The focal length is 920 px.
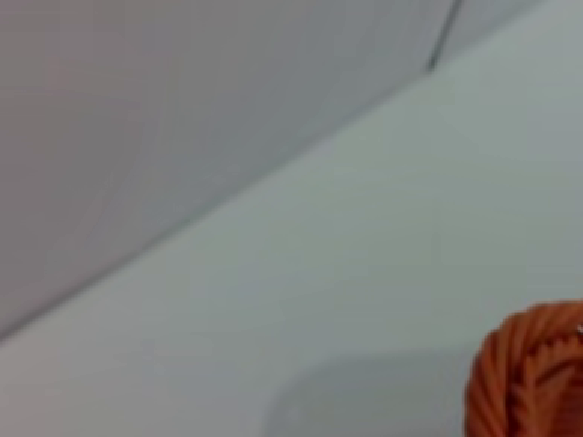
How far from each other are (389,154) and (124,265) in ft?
0.381

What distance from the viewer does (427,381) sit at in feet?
1.013

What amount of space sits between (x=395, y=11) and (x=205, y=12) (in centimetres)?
10.6

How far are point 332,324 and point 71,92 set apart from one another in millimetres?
125

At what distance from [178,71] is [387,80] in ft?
0.436

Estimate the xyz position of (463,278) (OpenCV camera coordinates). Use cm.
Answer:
(6.3, 2.2, 33.6)

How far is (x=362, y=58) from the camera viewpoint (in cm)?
34.4

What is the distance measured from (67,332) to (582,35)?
0.274 m

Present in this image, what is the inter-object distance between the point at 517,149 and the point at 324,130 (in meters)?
0.083

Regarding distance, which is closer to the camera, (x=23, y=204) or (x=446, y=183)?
(x=23, y=204)

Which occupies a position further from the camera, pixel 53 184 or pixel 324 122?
pixel 324 122

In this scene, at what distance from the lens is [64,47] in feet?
0.733

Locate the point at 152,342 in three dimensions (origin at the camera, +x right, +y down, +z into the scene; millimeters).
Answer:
(-45, 40, 300)

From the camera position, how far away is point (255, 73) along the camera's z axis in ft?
0.969

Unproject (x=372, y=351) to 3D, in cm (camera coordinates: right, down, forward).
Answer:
(2.8, 4.6, 31.2)

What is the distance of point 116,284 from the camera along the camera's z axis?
31.0 centimetres

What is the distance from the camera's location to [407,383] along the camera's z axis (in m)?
0.307

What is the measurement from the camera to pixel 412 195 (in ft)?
1.165

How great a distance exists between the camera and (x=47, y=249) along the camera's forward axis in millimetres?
277

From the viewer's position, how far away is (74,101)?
0.787ft

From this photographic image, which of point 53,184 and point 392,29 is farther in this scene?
point 392,29
